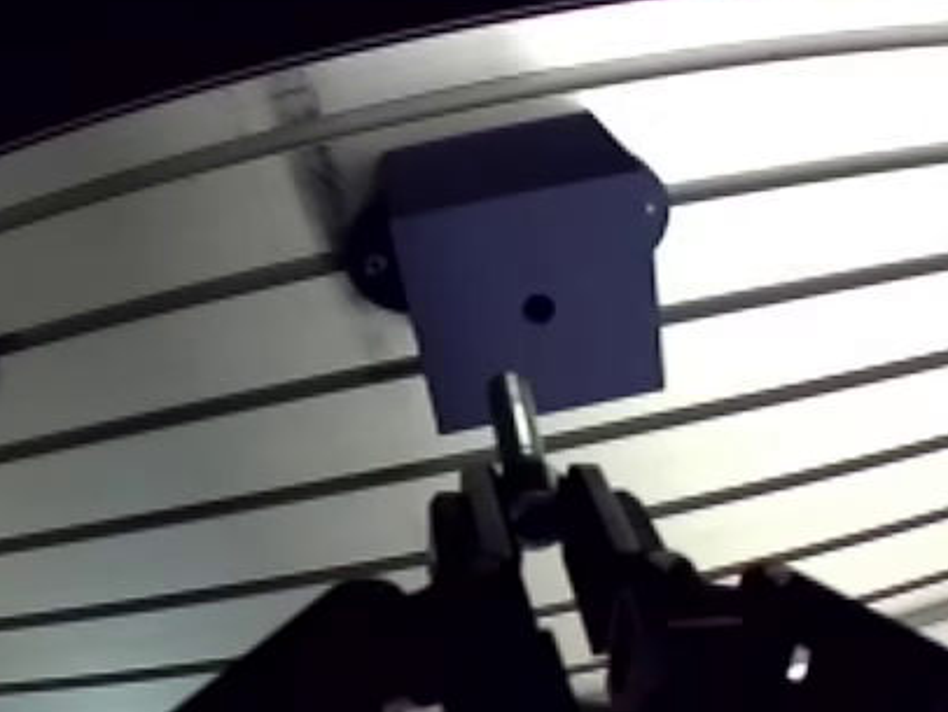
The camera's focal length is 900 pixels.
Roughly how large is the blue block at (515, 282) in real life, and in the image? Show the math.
Real span ≈ 9.4 cm
Edge pixels: (485, 132), (541, 412)
Span in pixels = √((541 − 485)² + (412 − 132)²) = 286 px
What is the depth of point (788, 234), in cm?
32.0
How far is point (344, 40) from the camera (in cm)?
29.1
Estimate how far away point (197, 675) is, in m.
0.451
